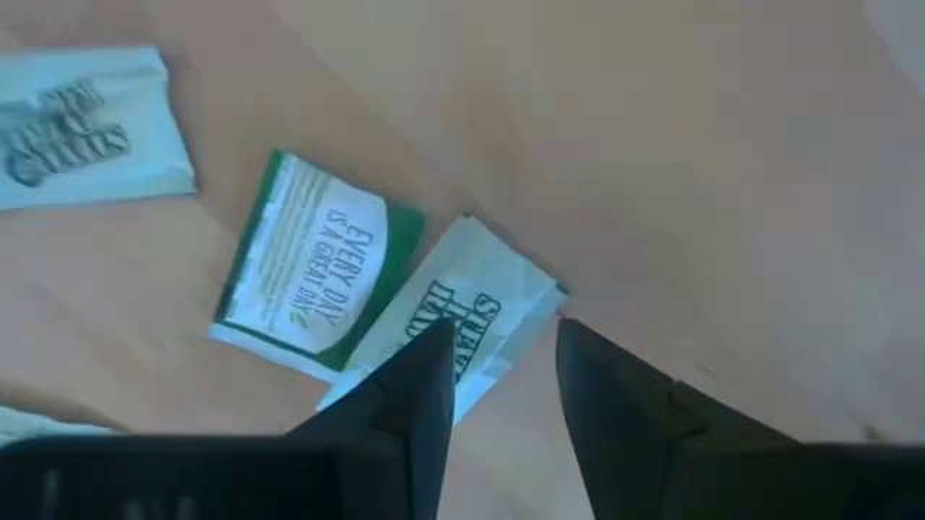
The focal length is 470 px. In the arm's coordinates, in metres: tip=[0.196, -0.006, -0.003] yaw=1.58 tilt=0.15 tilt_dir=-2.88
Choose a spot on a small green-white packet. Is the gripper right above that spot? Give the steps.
Small green-white packet: at (477, 283)
Where the gripper would land: (506, 318)
Gap right in the image ≈ -0.008 m
Gap up in the image ≈ 0.009 m
Image right, in the arm's axes = (cos(yaw), sin(yaw)) = (cos(1.58), sin(1.58)) = (-0.009, 1.000)
Image up, in the arm's axes = (-sin(yaw), cos(yaw)) = (-1.000, -0.009)
Move = gap right × image right + gap up × image up = -0.008 × (-0.009, 1.000) + 0.009 × (-1.000, -0.009) = (-0.009, -0.008) m
New position = tip + move = (0.196, -0.006) + (-0.009, -0.008) = (0.187, -0.014) m
Distance to move = √((-0.009)² + (-0.008)²) = 0.012 m
Lined up (within 0.02 m)? 0.012 < 0.02, so yes
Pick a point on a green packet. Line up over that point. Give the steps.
Green packet: at (333, 237)
Where the gripper would land: (506, 318)
Gap right in the image ≈ -0.044 m
Gap up in the image ≈ 0.021 m
Image right, in the arm's axes = (cos(yaw), sin(yaw)) = (cos(1.58), sin(1.58)) = (-0.009, 1.000)
Image up, in the arm's axes = (-sin(yaw), cos(yaw)) = (-1.000, -0.009)
Move = gap right × image right + gap up × image up = -0.044 × (-0.009, 1.000) + 0.021 × (-1.000, -0.009) = (-0.021, -0.044) m
New position = tip + move = (0.196, -0.006) + (-0.021, -0.044) = (0.175, -0.050) m
Distance to move = √((-0.021)² + (-0.044)²) = 0.049 m
Lined up before moving (within 0.02 m)? 0.049 ≥ 0.02, so no
